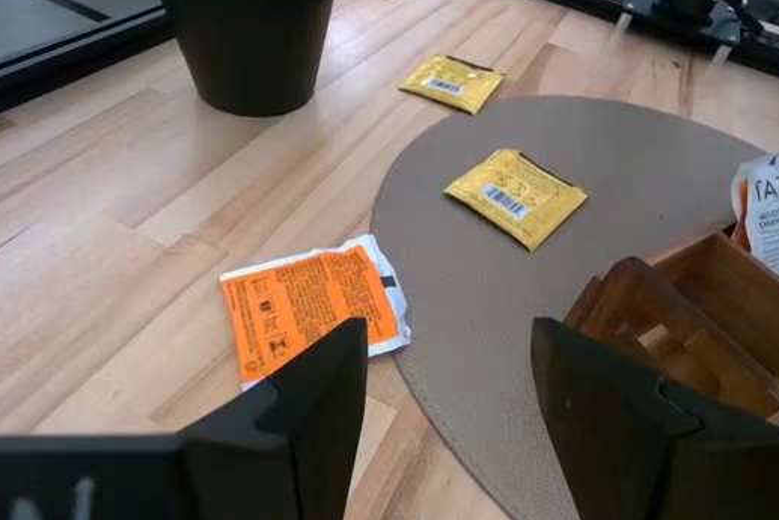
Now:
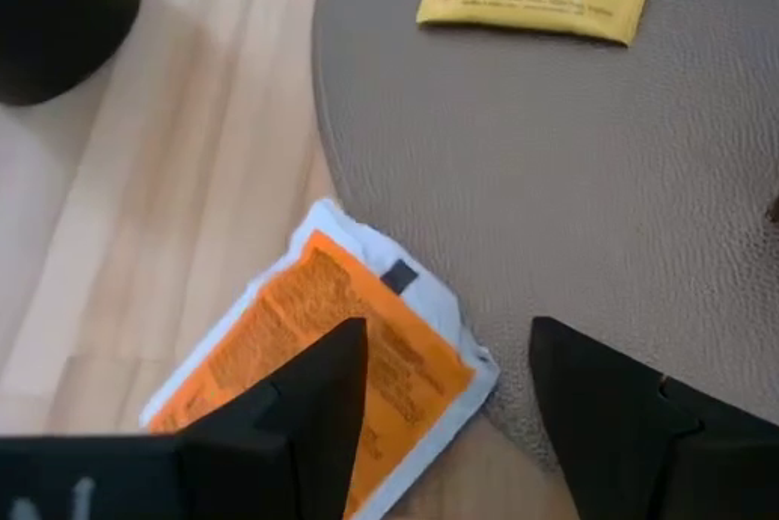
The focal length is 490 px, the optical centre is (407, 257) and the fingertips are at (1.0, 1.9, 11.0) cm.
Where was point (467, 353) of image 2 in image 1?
[400, 326]
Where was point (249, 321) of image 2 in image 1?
[307, 262]
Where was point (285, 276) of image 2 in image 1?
[334, 254]
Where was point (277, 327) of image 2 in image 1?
[321, 271]
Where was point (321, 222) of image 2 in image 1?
[364, 243]
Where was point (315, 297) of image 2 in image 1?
[346, 268]
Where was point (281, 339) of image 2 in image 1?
[320, 276]
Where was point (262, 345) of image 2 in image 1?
[310, 274]
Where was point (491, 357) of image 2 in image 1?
[408, 335]
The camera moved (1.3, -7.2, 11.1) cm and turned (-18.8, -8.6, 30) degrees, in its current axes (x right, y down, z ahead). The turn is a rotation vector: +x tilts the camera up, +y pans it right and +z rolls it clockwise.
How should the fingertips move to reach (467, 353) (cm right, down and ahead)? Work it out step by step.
In image 1: (400, 326)
Lens distortion: small
Without the rotation = (400, 326) rotated by (18.8, 8.6, -30) degrees = (466, 145)
Disparity in y = 145 - 353 = -208 px
Pixels from centre = 145 - 257 = -112 px
Depth = (focal length · move down - pixels from centre · move ahead) / disparity = (490 · (-7.2) - (-112) · 11.1) / (-208) = (-3528 - (-1243.2)) / (-208) = -2284.8 / (-208) = 11.0 cm
Right of the camera = (x - centre x) · depth / focal length = (467 - 407) · 11.0 / 490 = 1.3 cm
Down from the camera = (y - centre y) · depth / focal length = (353 - 257) · 11.0 / 490 = 2.2 cm
From the fingertips = (right, down, depth) - fingertips = (1.3, 2.2, 11.0) - (1.0, 1.9, 11.0) = (0.3, 0.3, 0.0) cm
Between the fingers? yes
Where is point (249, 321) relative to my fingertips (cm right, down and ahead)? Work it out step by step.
In image 1: (307, 262)
Lens distortion: small
Without the rotation = (307, 262) rotated by (18.8, 8.6, -30) degrees = (351, 137)
Disparity in y = 137 - 321 = -184 px
Pixels from centre = 137 - 257 = -120 px
Depth = (focal length · move down - pixels from centre · move ahead) / disparity = (490 · (-7.2) - (-120) · 11.1) / (-184) = (-3528 - (-1332)) / (-184) = -2196 / (-184) = 11.9 cm
Right of the camera = (x - centre x) · depth / focal length = (249 - 407) · 11.9 / 490 = -3.8 cm
Down from the camera = (y - centre y) · depth / focal length = (321 - 257) · 11.9 / 490 = 1.6 cm
From the fingertips = (right, down, depth) - fingertips = (-3.8, 1.6, 11.9) - (1.0, 1.9, 11.0) = (-4.8, -0.3, 0.9) cm
Between the fingers? maybe
